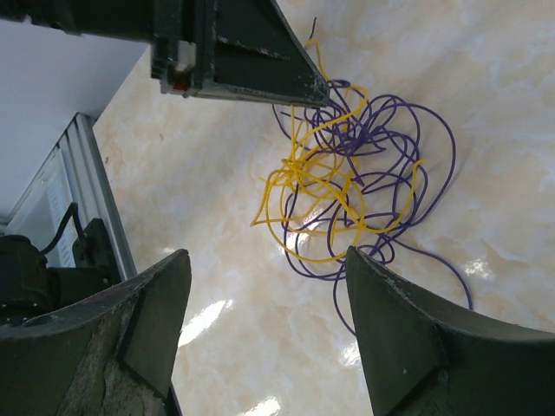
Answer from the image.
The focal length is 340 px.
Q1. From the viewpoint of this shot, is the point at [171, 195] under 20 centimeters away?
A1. no

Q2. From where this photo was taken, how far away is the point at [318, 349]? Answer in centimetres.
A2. 25.7 centimeters

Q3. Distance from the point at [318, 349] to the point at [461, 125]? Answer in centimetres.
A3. 18.9 centimeters

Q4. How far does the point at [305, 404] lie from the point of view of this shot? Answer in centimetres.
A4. 25.6 centimeters

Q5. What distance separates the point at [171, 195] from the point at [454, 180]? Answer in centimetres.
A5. 28.8 centimeters

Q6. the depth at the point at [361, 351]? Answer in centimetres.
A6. 12.4 centimeters

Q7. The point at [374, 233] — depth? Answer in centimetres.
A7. 24.6 centimeters

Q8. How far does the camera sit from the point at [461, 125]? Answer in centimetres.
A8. 22.4 centimeters

